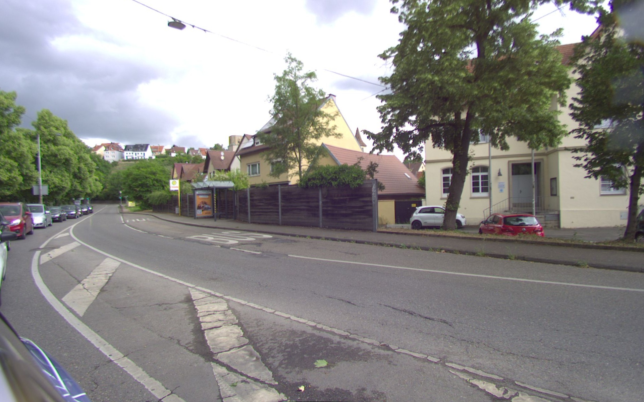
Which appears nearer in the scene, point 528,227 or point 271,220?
point 528,227

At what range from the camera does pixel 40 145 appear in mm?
43073

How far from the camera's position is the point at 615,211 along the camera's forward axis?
18623 millimetres

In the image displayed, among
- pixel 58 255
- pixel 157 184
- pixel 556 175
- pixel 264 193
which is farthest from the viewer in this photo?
pixel 157 184

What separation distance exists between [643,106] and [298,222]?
12740 millimetres

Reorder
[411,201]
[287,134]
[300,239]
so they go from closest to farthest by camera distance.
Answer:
[300,239] < [287,134] < [411,201]

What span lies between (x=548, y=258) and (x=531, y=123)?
26.6 feet

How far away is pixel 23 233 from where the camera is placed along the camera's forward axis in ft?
49.2

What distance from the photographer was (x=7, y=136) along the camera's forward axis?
34.1 m

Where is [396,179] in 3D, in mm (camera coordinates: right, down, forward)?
(8025, -2026, 33930)

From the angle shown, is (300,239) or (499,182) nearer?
(300,239)

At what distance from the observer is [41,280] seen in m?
6.79

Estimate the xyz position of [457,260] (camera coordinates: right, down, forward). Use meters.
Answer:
(3.36, 1.42, 8.02)

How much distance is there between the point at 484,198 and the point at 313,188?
1413 cm

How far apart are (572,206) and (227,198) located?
73.2 ft

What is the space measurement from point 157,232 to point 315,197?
926cm

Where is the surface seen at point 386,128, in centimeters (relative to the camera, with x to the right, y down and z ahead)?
(309, -310, 1494)

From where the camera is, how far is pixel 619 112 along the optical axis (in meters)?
8.98

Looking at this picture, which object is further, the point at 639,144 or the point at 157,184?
the point at 157,184

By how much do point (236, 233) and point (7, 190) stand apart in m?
33.5

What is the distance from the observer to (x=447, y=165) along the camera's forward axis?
24.3 metres

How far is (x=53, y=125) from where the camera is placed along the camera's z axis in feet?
164

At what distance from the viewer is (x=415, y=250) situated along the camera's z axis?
31.9ft
